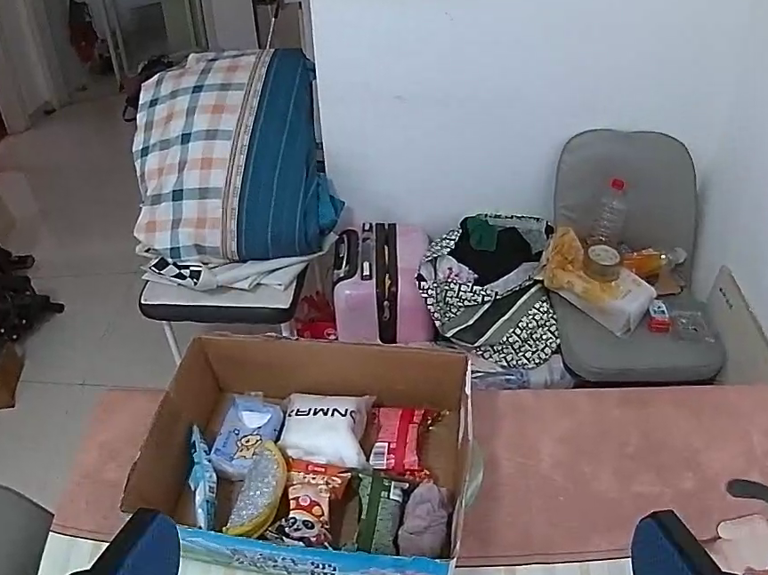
The photo shows the grey cloth at (426, 515), relative to the blue tissue pack at (243, 433), on the right.
In order to be centred horizontally, the cardboard box at (157, 427) would have to be shifted to the right.
If the cardboard box at (157, 427) were picked up and set down at the white pillow pack at (324, 425), it would have traveled across the image to the right.
The answer for where the grey cloth at (426, 515) is vertically in the image relative to the white pillow pack at (324, 425) is down.
